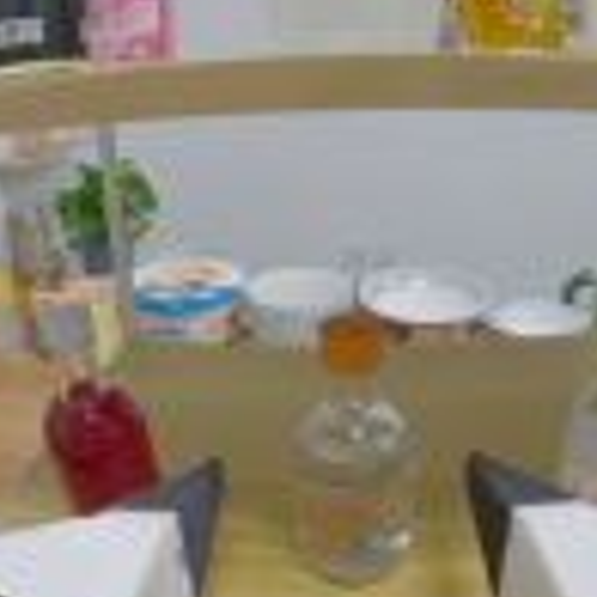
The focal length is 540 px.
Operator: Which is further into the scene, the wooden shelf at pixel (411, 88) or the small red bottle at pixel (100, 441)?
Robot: the small red bottle
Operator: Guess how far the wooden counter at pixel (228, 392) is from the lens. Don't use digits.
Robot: thirty centimetres
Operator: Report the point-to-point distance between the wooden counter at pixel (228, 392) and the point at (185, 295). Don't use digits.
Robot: twenty-seven centimetres
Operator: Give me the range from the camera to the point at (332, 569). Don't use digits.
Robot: seventeen centimetres
